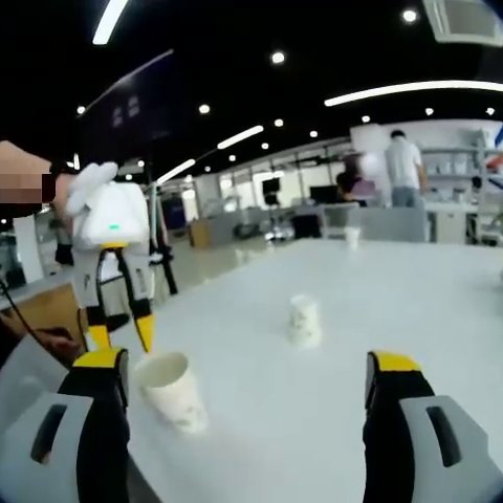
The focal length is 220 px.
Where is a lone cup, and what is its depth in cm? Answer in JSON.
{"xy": [303, 320], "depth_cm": 37.1}
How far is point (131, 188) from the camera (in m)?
0.18
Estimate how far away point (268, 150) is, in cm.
540.3
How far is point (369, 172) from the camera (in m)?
2.63
